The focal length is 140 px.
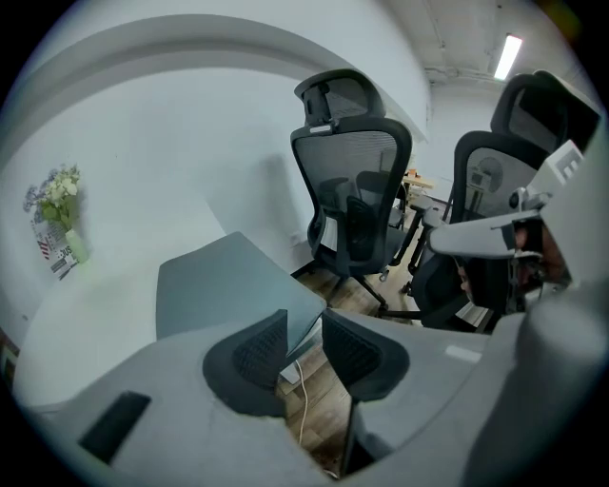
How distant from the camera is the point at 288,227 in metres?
0.909

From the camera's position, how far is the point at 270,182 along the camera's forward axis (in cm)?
70.1

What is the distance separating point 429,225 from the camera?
0.521 m

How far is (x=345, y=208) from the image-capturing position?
23.66 inches

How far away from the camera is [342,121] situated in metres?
0.353

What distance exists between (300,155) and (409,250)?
59.83 inches

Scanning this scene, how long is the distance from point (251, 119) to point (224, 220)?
0.480 metres

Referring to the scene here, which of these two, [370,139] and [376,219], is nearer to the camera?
[370,139]

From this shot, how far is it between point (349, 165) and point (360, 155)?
0.058 metres

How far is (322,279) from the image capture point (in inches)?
45.90

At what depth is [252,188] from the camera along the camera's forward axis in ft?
2.145

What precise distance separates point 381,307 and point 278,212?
89.5 cm

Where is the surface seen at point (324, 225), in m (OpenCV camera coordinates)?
(0.096, -0.077, 0.671)

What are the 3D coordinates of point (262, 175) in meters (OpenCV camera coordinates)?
(-0.209, -0.330, 0.657)

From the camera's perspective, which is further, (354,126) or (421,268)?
(421,268)

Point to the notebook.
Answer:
[224, 286]

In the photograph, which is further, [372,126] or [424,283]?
[424,283]

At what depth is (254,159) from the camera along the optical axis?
1.959 feet
